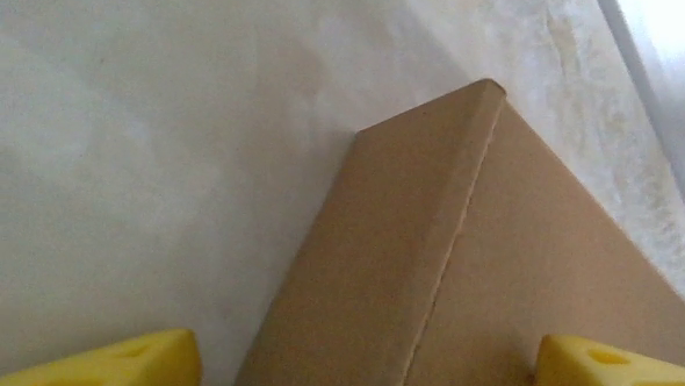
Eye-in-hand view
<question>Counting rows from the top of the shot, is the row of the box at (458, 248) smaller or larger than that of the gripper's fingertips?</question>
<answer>smaller</answer>
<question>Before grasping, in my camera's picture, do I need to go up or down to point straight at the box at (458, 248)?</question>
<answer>up</answer>
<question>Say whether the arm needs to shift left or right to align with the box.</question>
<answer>right</answer>
